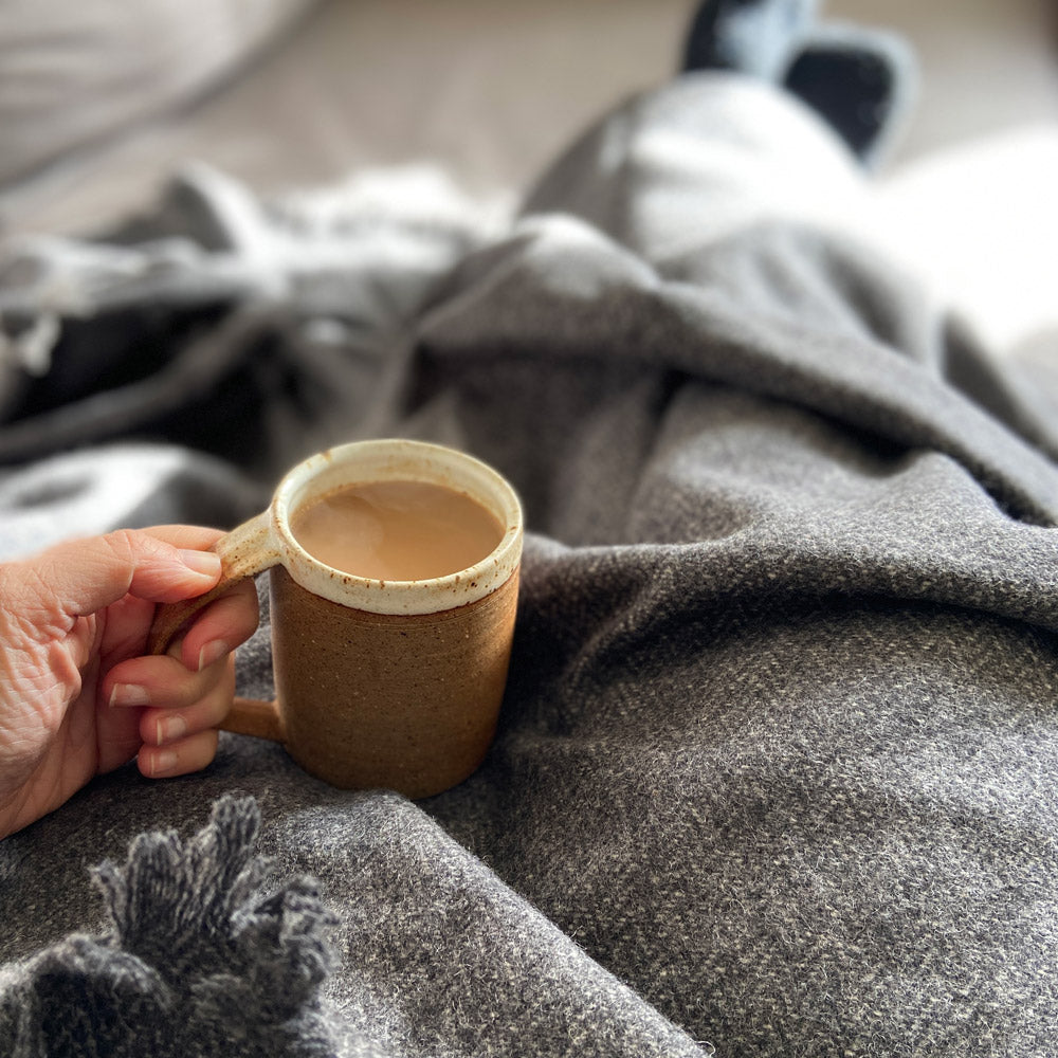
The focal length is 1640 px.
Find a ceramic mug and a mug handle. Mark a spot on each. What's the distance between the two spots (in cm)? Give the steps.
Ceramic mug: pixel (377, 633), depth ≈ 53.1 cm
Mug handle: pixel (234, 568), depth ≈ 54.4 cm
Offset in the image plane ≈ 5.3 cm
Depth offset = 54.4 - 53.1 = 1.3 cm
Straight-line distance = sqrt(offset in the image plane^2 + depth offset^2) = sqrt(5.3^2 + 1.3^2) = 5.5 cm
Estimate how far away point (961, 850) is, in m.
0.532
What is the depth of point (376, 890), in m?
0.534
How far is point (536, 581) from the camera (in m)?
0.636
